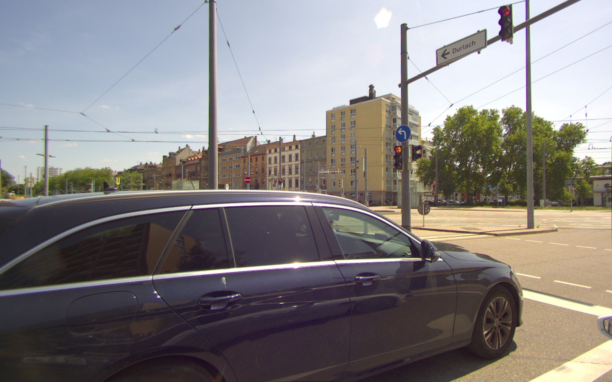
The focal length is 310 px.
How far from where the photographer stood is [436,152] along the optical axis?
219 ft

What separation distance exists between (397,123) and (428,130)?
2554 inches

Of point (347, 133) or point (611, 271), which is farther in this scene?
point (347, 133)

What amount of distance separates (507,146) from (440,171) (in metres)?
12.9

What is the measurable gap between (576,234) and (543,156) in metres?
58.9

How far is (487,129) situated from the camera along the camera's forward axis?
59294 mm

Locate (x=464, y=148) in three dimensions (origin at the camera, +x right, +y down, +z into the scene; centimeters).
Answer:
(3057, -851, 6136)

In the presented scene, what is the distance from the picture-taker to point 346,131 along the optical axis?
7421 centimetres

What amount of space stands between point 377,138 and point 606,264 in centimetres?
6345

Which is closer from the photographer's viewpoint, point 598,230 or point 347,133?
point 598,230

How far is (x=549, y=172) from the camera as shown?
67.6 meters

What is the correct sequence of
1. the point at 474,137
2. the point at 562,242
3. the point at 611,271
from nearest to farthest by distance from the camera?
the point at 611,271
the point at 562,242
the point at 474,137

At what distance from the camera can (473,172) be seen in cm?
6812

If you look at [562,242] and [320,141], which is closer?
[562,242]

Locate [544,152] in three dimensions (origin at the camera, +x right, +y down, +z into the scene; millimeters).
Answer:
(45173, -7545, 59995)

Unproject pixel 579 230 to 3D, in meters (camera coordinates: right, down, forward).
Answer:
(11.67, 1.54, 13.53)

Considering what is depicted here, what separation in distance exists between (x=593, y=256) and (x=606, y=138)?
2032 cm

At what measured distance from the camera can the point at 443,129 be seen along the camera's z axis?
226ft

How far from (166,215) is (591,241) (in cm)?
1329

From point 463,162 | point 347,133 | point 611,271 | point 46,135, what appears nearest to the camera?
point 611,271

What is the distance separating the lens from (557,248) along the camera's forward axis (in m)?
9.03

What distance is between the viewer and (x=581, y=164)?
64128mm

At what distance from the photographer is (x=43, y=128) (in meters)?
26.0
